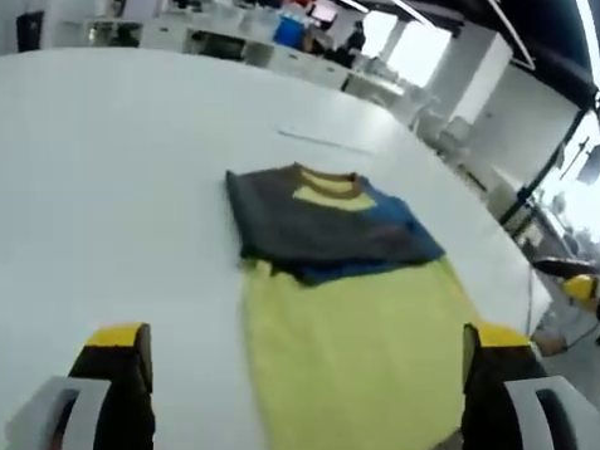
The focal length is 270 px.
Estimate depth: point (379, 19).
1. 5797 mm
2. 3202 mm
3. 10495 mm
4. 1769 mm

1. 5797 mm

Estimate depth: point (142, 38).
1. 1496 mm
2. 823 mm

1. 1496 mm

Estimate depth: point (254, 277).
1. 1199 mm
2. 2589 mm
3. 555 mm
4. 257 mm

4. 257 mm

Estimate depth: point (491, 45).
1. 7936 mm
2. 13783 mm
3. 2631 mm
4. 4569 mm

3. 2631 mm

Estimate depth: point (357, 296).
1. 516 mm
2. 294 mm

2. 294 mm

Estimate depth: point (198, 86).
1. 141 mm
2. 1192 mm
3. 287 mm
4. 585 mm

4. 585 mm

